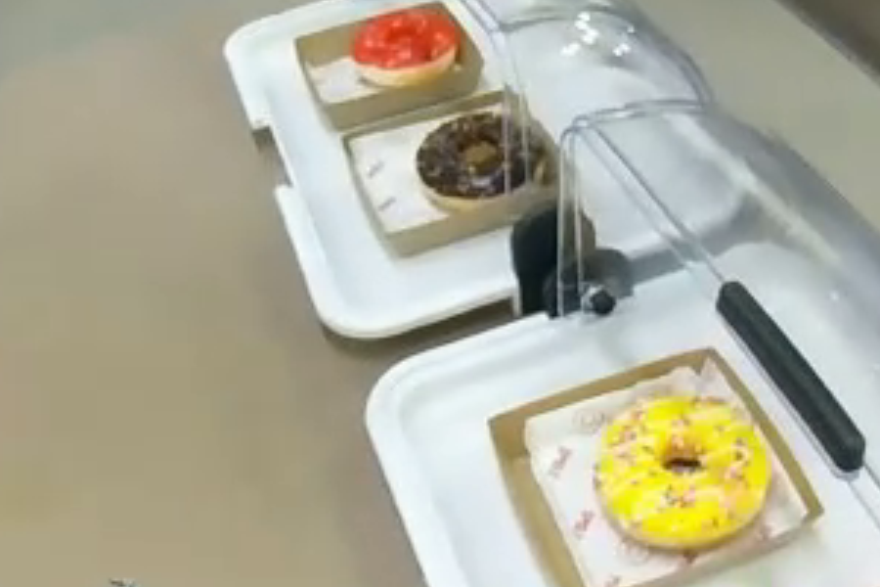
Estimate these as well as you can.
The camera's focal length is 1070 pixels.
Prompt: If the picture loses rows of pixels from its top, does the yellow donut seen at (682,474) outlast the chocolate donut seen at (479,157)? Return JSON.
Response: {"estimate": "yes"}

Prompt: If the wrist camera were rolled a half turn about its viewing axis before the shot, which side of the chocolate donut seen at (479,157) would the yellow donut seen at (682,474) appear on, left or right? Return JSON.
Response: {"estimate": "left"}

